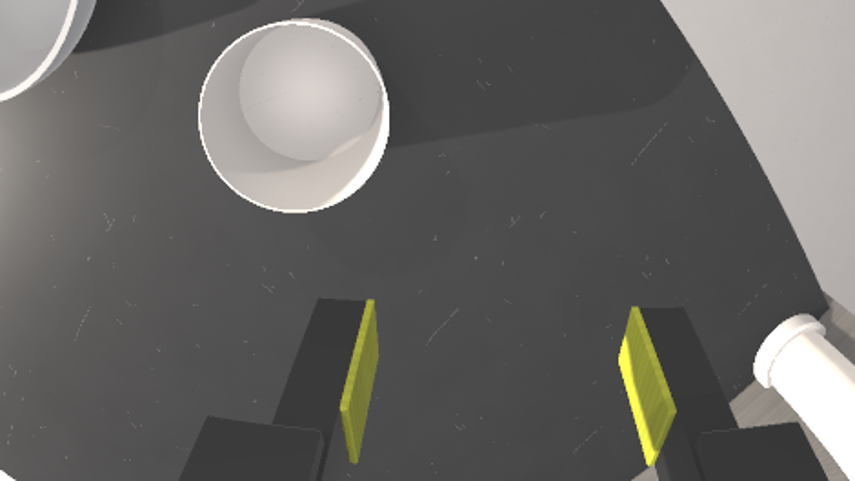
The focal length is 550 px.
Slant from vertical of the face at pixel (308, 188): 1°
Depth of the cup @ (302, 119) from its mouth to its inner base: 7.9 centimetres
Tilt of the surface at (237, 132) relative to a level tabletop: 87°
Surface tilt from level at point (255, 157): 88°
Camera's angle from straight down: 26°
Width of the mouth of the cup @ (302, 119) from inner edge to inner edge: 9.5 centimetres
